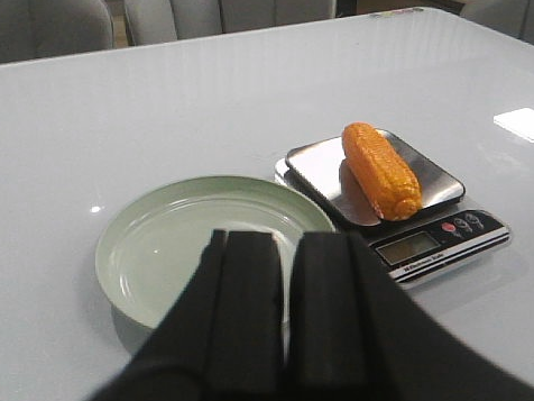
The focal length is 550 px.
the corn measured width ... 4.3cm
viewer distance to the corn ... 46.6cm
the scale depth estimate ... 48.3cm
